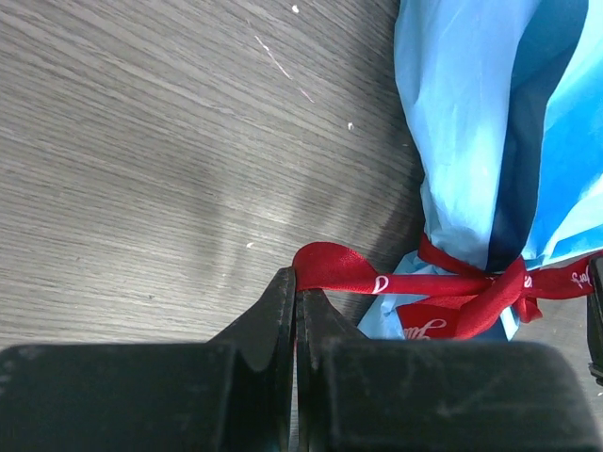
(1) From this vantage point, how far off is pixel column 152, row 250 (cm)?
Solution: 17.1 cm
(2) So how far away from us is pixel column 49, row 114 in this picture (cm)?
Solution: 13.6 cm
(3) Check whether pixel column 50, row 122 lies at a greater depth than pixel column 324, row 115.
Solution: No
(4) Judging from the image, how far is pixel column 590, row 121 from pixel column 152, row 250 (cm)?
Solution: 18.2 cm
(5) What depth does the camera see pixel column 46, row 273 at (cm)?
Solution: 15.6 cm
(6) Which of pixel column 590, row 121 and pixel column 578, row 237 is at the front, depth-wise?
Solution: Pixel column 590, row 121
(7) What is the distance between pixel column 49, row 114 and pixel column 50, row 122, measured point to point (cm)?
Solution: 0.3 cm
